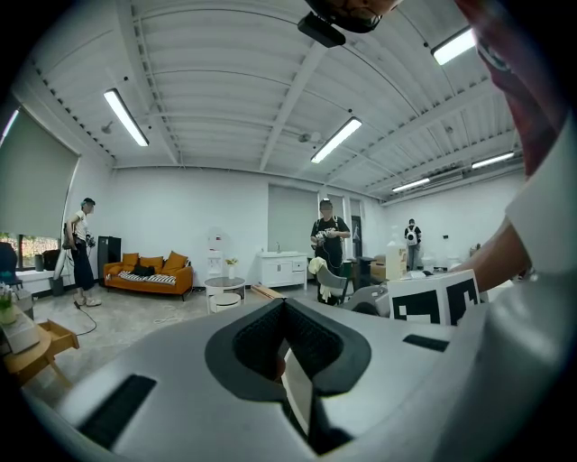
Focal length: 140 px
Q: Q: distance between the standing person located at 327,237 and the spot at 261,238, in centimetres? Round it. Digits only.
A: 164
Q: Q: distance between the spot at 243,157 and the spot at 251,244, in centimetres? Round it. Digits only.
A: 194
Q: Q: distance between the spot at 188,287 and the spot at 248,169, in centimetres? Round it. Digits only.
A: 278
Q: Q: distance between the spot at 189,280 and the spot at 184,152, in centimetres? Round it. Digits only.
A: 263
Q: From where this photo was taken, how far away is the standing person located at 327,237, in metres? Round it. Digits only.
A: 1.78
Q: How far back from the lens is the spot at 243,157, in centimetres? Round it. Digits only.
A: 270
